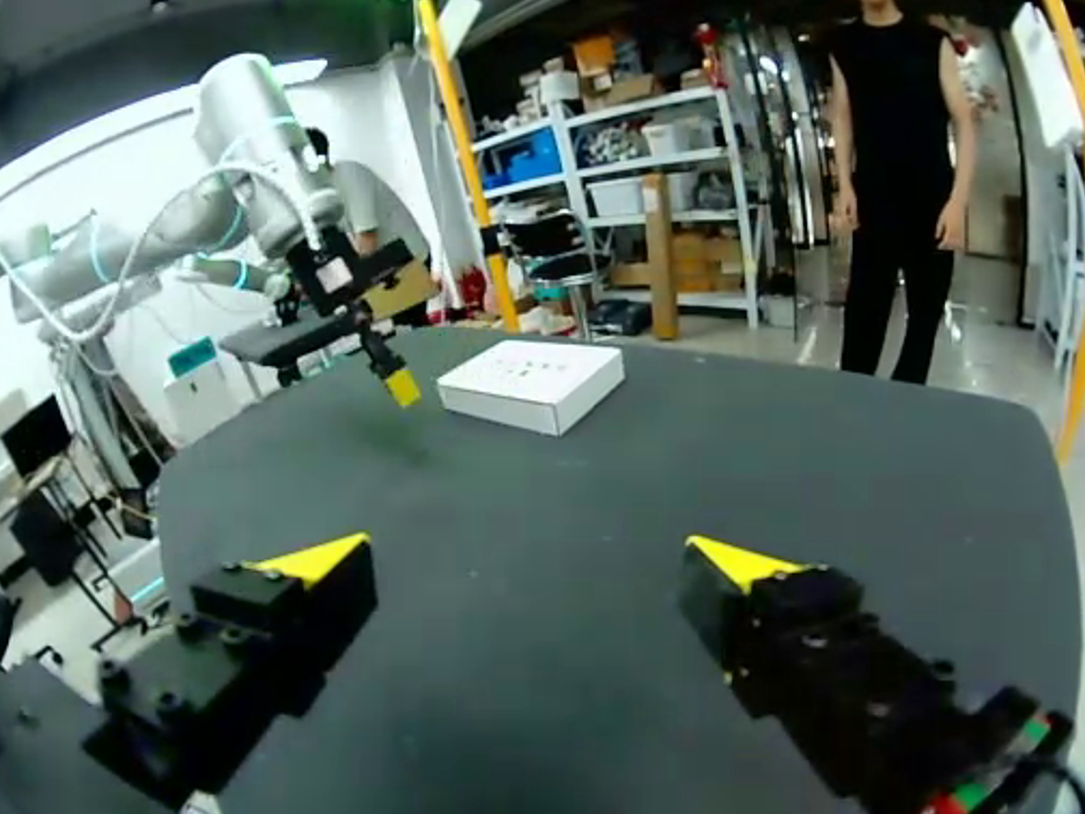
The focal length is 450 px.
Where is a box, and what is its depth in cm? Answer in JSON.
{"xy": [532, 380], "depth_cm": 53.0}
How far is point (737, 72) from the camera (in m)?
2.034
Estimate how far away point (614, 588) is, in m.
0.280
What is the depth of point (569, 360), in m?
0.559
